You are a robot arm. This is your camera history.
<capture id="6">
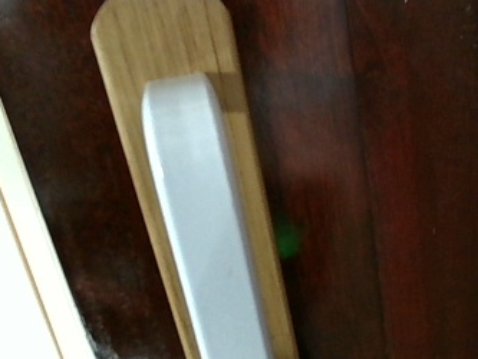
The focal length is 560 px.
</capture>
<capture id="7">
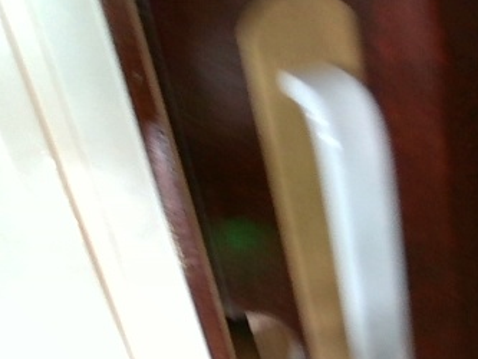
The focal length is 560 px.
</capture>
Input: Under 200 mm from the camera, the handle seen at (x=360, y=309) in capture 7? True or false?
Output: true
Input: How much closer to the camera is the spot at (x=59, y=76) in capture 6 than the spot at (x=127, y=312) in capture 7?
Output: 182 mm
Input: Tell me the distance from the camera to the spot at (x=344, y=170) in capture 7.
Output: around 131 mm
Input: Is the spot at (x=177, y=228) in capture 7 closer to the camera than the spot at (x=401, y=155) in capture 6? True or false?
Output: true
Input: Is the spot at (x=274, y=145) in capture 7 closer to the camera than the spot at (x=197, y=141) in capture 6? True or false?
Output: false
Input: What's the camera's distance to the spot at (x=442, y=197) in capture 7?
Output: around 198 mm
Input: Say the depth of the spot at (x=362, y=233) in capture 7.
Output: around 137 mm
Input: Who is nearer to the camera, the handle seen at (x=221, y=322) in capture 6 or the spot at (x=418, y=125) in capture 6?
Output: the handle seen at (x=221, y=322) in capture 6
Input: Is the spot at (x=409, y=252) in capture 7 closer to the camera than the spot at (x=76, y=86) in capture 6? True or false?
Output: false
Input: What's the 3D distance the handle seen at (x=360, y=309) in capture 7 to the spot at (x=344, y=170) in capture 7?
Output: around 40 mm
